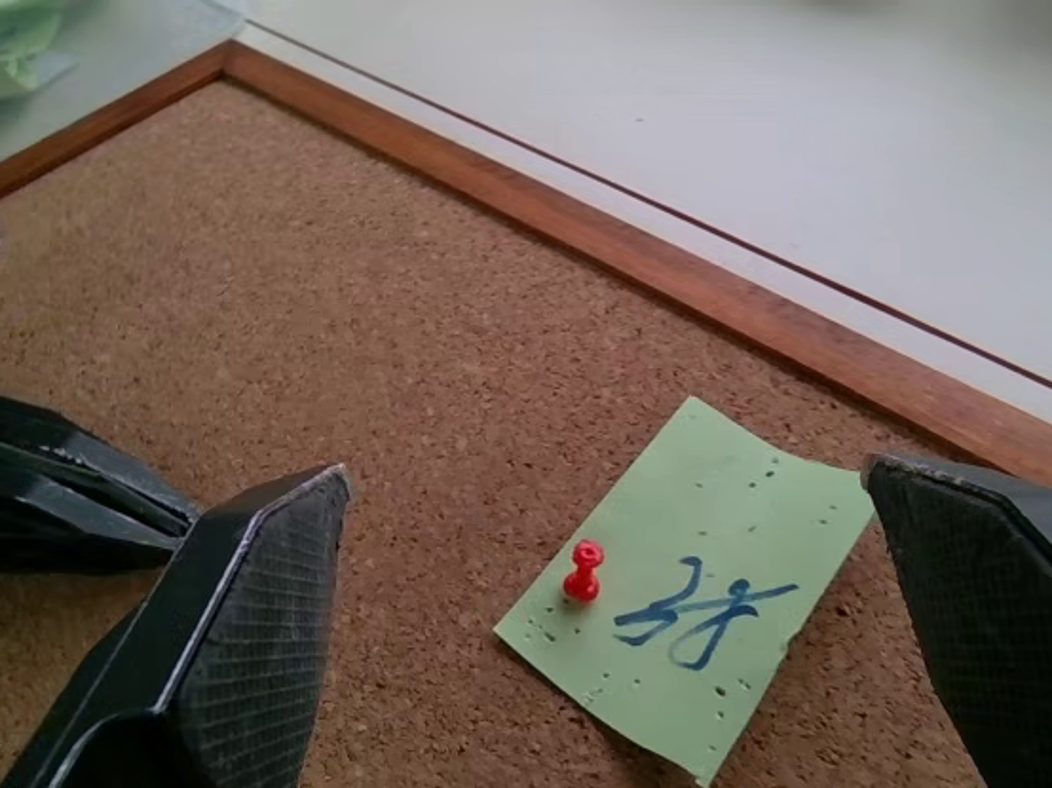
breadth of the green note located at column 701, row 583 ... 0.048 meters
